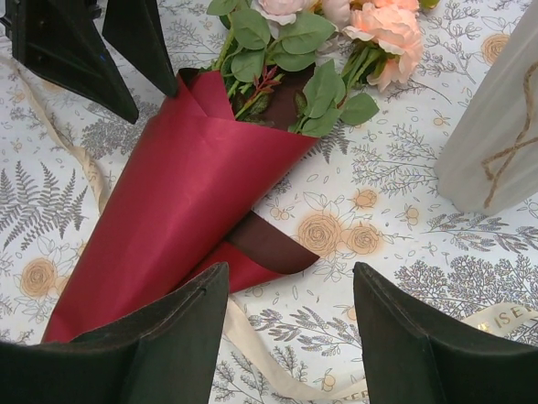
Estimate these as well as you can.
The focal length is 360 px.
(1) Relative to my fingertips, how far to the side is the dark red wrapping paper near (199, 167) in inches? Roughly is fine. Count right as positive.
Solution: -3
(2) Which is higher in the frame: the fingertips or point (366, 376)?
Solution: The fingertips.
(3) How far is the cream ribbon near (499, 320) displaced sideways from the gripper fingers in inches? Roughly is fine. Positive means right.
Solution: 7
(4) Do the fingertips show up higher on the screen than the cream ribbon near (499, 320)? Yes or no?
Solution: Yes.
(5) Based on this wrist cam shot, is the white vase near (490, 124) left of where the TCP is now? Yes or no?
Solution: No.
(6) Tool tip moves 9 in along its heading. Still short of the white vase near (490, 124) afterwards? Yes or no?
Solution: No.
